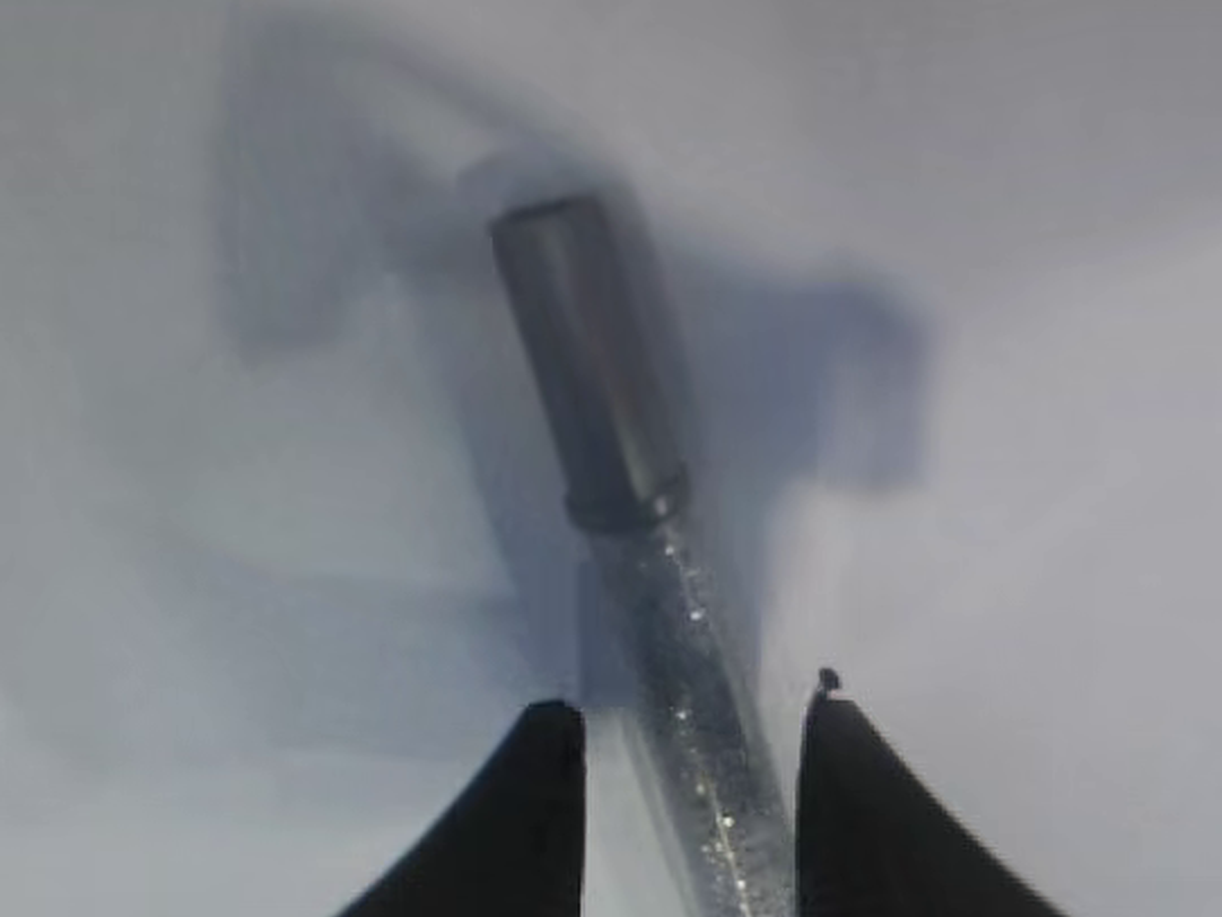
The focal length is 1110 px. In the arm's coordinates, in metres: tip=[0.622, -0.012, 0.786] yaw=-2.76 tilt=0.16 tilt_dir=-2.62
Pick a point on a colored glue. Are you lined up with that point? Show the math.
Colored glue: at (674, 662)
Spot straight below the gripper: (680, 728)
Offset right in the picture ≈ -0.001 m
Offset up in the picture ≈ 0.009 m
Picture right, in the arm's axes = (cos(yaw), sin(yaw)) = (cos(-2.76), sin(-2.76)) = (-0.928, -0.372)
Picture up, in the arm's axes = (-sin(yaw), cos(yaw)) = (0.372, -0.928)
Move = offset right * picture right + offset up * picture up = -0.001 * (-0.928, -0.372) + 0.009 * (0.372, -0.928) = (0.004, -0.008) m
New position = tip + move = (0.622, -0.012) + (0.004, -0.008) = (0.626, -0.020) m
Length of the move = sqrt(0.004^2 + (-0.008)^2) = 0.009 m
Lined up (within 0.02 m)? 0.009 < 0.02, so yes
